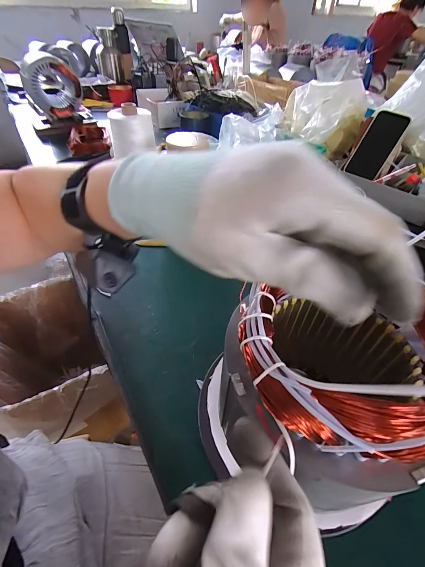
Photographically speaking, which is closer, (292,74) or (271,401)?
(271,401)

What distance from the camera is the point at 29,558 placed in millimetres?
280

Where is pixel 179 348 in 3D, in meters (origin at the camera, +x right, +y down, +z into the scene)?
(-0.045, 0.086, 0.362)

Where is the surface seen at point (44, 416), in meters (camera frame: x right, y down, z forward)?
(-0.377, 0.299, 0.608)

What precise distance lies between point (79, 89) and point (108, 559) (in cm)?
114.9

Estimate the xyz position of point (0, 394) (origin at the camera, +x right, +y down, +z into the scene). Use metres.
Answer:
(-0.506, 0.264, 0.646)

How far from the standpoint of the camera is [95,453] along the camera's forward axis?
42.3 cm

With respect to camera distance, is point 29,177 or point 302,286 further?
point 29,177

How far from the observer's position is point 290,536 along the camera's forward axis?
118 mm

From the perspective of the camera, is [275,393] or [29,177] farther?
[29,177]

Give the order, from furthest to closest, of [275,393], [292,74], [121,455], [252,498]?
1. [292,74]
2. [121,455]
3. [275,393]
4. [252,498]

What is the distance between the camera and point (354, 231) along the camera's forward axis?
111 millimetres

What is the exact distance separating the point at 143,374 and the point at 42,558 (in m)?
0.21

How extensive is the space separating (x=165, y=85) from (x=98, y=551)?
4.593ft

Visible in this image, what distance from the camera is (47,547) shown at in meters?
0.29

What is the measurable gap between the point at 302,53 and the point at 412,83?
1195 mm

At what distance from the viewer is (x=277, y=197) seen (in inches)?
4.45

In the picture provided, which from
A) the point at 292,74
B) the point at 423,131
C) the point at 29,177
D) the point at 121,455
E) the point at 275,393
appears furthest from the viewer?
the point at 292,74

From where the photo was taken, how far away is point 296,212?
0.373 feet

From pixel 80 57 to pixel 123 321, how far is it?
77.04 inches

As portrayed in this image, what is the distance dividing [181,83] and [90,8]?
1385 millimetres

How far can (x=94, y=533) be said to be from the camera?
13.69 inches

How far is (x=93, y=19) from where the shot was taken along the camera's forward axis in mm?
1921
